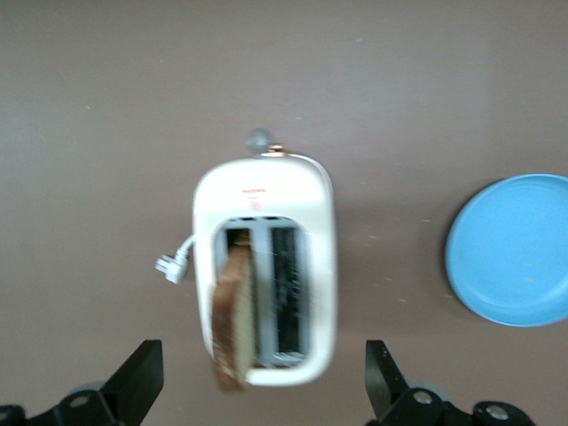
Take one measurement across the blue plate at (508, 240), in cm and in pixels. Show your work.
Real size: about 19.1 cm
Opposite edges: (506, 179), (506, 324)
Size in the image = 324 - 179 = 145 px
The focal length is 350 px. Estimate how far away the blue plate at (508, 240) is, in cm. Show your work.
Distance = focal length * real size / size in the image = 350 * 19.1 / 145 = 46.1 cm
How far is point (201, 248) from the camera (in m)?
0.320
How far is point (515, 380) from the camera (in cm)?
48.2
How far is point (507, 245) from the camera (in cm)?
44.5
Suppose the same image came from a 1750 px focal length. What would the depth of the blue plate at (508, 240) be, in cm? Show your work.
Distance = focal length * real size / size in the image = 1750 * 19.1 / 145 = 230.5 cm
